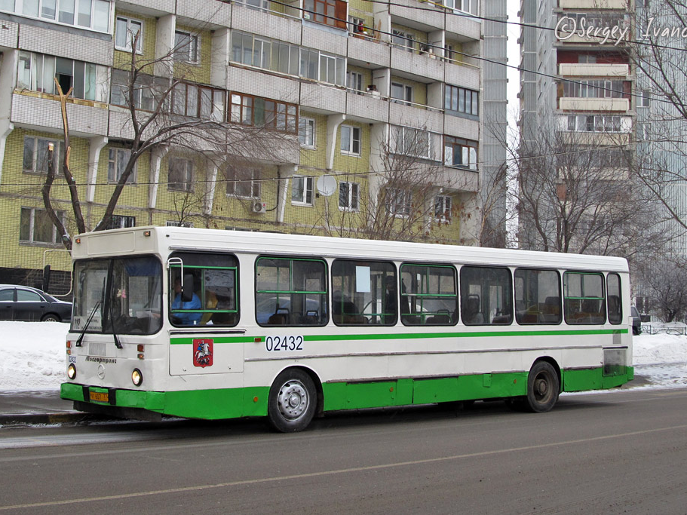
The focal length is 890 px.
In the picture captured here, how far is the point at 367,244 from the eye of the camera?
42.4 feet

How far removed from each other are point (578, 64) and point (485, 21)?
30.1 ft

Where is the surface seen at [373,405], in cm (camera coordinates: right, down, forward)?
(43, 213, 1280)

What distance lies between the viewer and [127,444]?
10534 mm

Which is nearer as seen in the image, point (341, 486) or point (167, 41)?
point (341, 486)

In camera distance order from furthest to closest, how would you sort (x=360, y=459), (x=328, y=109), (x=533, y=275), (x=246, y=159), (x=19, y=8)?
(x=328, y=109) → (x=19, y=8) → (x=246, y=159) → (x=533, y=275) → (x=360, y=459)

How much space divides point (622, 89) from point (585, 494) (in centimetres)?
7427

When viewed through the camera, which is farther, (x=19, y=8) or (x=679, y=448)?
(x=19, y=8)

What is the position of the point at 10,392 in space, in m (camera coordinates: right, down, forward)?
(-5.43, 2.21, 14.50)

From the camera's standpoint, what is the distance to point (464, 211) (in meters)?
48.9

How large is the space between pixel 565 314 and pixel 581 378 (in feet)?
4.13

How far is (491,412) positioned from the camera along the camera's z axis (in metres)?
15.3

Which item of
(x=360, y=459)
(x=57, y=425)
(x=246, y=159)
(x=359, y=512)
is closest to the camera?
(x=359, y=512)

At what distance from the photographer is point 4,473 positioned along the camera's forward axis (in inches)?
326

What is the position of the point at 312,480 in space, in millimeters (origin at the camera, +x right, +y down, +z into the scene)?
(-289, 2086, 8296)

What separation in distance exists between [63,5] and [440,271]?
26928mm

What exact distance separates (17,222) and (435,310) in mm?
26073

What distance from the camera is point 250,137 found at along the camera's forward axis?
26760 mm

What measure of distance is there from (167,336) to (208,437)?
159 centimetres

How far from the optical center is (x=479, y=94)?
51923 millimetres

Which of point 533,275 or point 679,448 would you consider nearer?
point 679,448

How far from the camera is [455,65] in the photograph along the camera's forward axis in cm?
5054

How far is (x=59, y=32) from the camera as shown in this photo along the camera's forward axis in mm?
34976
